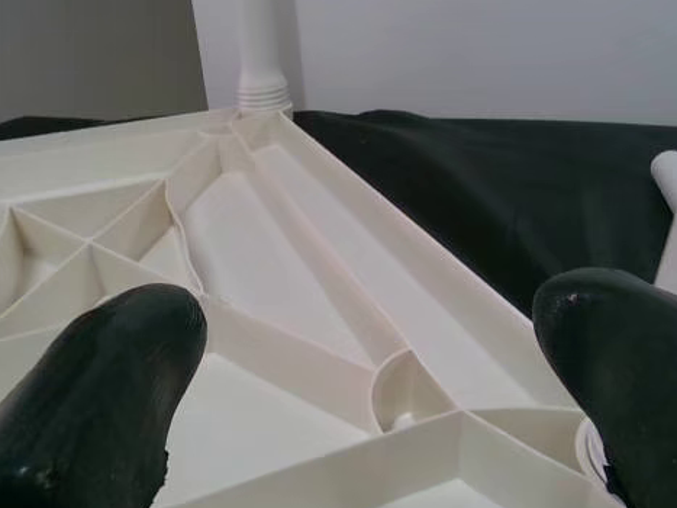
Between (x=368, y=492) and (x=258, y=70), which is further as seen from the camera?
(x=258, y=70)

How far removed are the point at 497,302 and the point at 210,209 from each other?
24.5 centimetres

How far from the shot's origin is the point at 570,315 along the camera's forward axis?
91 mm

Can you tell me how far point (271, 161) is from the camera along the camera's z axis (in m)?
0.504

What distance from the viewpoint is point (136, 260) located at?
0.371 metres

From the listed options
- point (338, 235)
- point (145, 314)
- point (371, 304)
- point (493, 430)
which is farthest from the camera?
point (338, 235)

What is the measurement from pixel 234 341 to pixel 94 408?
0.207m

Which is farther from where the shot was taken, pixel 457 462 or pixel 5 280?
pixel 5 280

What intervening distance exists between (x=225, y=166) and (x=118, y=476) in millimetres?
436

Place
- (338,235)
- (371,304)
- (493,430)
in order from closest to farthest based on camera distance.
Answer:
(493,430)
(371,304)
(338,235)

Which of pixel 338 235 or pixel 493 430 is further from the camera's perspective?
pixel 338 235

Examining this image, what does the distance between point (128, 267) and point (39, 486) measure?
0.264 meters

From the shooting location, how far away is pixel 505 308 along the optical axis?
25.7 centimetres

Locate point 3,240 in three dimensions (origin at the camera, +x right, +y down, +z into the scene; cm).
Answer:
(-19.8, -0.8, 33.9)

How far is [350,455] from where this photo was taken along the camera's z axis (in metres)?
0.190

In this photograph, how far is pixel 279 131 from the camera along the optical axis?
0.530 metres

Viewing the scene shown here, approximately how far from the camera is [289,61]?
1.950 ft

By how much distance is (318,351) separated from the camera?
238 millimetres

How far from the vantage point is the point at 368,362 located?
270mm

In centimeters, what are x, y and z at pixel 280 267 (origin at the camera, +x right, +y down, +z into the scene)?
(-3.6, 0.8, 35.6)

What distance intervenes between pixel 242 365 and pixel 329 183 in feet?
0.646

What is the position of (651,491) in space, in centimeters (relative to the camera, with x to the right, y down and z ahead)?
(3.9, 3.0, 7.4)

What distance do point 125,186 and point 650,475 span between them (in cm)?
40.1
